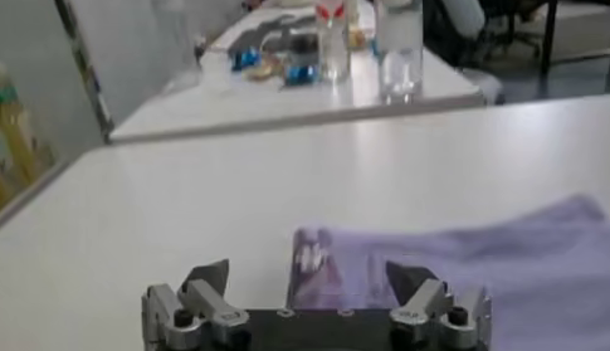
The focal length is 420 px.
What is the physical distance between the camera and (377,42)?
2.080 feet

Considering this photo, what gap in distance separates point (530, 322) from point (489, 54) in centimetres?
385.6

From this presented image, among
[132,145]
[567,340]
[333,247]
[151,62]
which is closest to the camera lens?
[567,340]

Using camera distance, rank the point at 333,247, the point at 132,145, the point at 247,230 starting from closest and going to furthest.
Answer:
the point at 333,247, the point at 247,230, the point at 132,145

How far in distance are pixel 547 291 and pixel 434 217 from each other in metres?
0.14

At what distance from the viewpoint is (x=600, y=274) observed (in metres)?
0.24

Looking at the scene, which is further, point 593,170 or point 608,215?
point 593,170

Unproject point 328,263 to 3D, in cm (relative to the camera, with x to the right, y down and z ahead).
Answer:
(1.7, 6.3, 30.2)

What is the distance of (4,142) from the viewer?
0.61m

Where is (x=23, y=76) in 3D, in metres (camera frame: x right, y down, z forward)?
(-0.501, -0.176, 0.703)

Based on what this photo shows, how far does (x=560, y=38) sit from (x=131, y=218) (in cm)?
414.4

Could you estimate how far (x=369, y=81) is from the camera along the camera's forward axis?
29.09 inches

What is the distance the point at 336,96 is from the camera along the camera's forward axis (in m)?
0.69

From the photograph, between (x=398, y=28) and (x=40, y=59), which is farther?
(x=40, y=59)

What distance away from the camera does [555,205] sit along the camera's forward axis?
0.33 metres

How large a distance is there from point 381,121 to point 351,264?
0.31 metres

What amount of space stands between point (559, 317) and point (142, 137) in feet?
1.96

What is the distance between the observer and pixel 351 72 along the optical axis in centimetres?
80.5

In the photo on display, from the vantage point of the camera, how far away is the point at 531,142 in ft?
1.51

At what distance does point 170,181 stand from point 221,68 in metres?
0.58

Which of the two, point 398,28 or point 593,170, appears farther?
point 398,28

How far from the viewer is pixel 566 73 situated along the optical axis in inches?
118.47

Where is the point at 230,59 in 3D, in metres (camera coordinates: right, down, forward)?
(-0.194, -0.301, 1.067)
